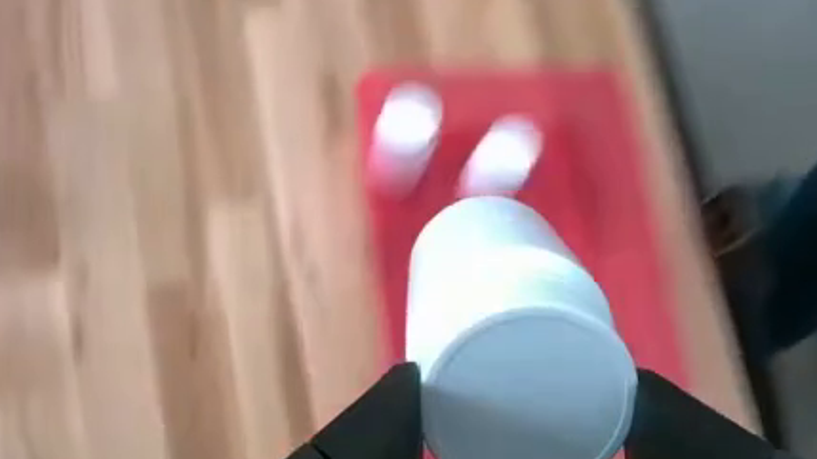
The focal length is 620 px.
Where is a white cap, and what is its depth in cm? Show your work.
Position in the image: (503, 157)
Opposite edges: (477, 147), (530, 174)
Size in the image = sqrt((530 - 477)^2 + (174 - 147)^2) = 59 px
Real size: about 3.7 cm
Distance = focal length * real size / size in the image = 620 * 3.7 / 59 = 38.9 cm
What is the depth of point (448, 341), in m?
0.092
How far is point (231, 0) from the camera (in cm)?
44.2
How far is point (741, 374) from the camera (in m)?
0.482
